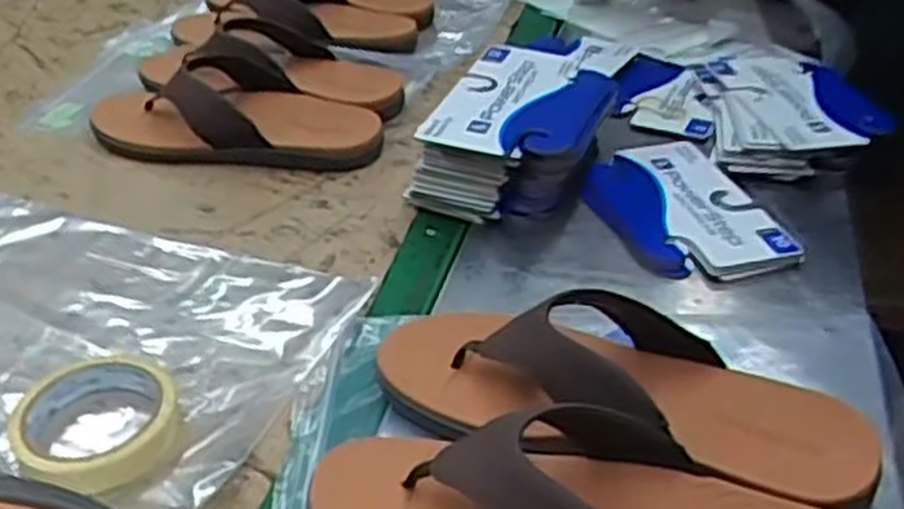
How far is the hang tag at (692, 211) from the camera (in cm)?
74.4
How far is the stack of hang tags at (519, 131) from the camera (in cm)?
78.0
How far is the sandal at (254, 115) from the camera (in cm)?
86.0
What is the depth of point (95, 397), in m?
0.544
